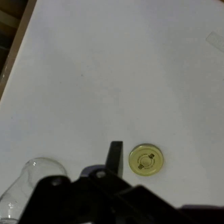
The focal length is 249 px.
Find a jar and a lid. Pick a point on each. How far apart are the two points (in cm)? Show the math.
Jar: at (12, 199), depth: about 33.9 cm
Lid: at (146, 159), depth: about 46.3 cm
Offset across the image: about 18.6 cm
Depth offset = 46.3 - 33.9 = 12.4 cm
Straight-line distance = sqrt(offset across the image^2 + depth offset^2) = sqrt(18.6^2 + 12.4^2) = 22.4 cm
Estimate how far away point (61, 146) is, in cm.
45.9
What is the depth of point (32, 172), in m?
0.42
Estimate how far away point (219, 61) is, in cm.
41.7
